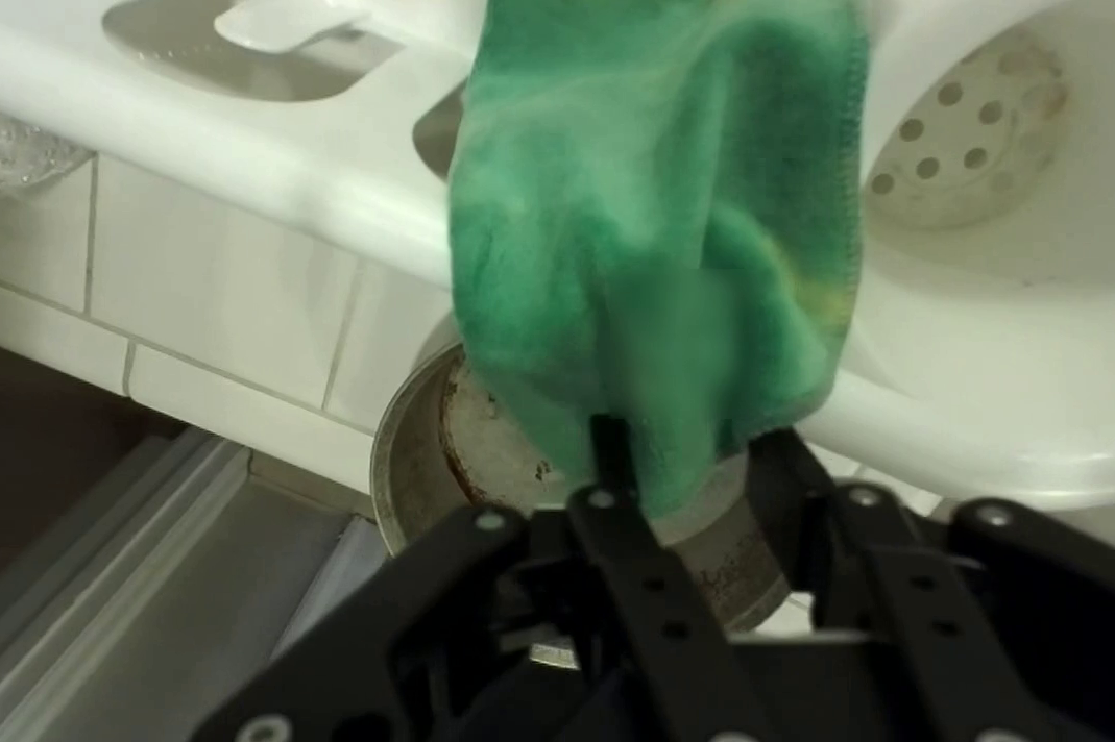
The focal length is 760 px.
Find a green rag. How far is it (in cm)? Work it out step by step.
Location: (657, 321)
Edge pixels: (453, 254), (858, 254)
Size in the image = 858 − 453 = 405 px
Actual size ≈ 7.4 cm
Depth = focal length × actual size ÷ size in the image = 760 × 7.4 ÷ 405 = 13.9 cm
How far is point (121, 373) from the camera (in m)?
0.35
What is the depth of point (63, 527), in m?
1.17
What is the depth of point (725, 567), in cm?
30.9
